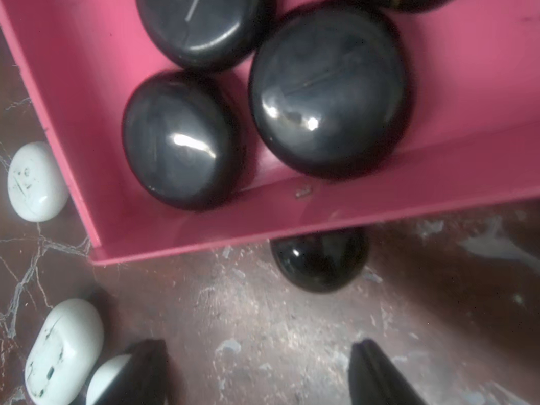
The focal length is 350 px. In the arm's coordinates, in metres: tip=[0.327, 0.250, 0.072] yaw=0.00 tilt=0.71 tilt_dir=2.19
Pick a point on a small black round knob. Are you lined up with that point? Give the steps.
Small black round knob: at (320, 259)
Spot straight below the gripper: (320, 298)
Error right in the picture ~ 0.016 m
Error up in the picture ~ 0.024 m
Picture right, in the arm's axes = (cos(yaw), sin(yaw)) = (cos(0.00), sin(0.00)) = (1.000, 0.000)
Picture up, in the arm's axes = (-sin(yaw), cos(yaw)) = (0.000, 1.000)
Move = error right * picture right + error up * picture up = 0.016 * (1.000, 0.000) + 0.024 * (0.000, 1.000) = (0.016, 0.024) m
New position = tip + move = (0.327, 0.250) + (0.016, 0.024) = (0.343, 0.274) m
Distance to move = sqrt(0.016**2 + 0.024**2) = 0.029 m
Lined up (within 0.02 m)? 0.029 >= 0.02, so no
